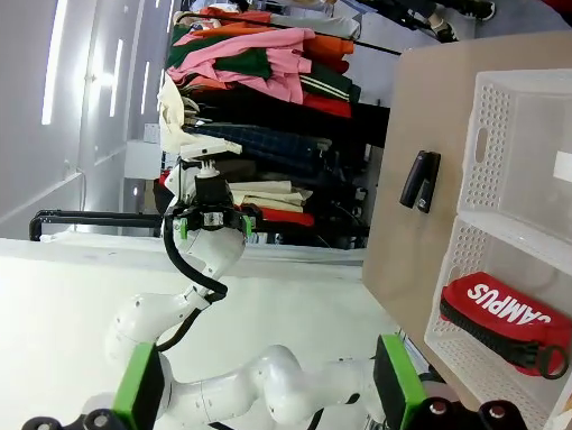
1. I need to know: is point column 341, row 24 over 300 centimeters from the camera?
yep
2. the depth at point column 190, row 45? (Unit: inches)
It's 70.8 inches away.
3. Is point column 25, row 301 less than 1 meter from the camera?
nope
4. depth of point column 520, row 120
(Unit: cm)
The camera is 52.4 centimeters from point column 520, row 120.
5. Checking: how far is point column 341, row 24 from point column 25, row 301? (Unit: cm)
About 342.2 centimeters.
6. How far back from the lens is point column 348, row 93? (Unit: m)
The camera is 1.885 meters from point column 348, row 93.
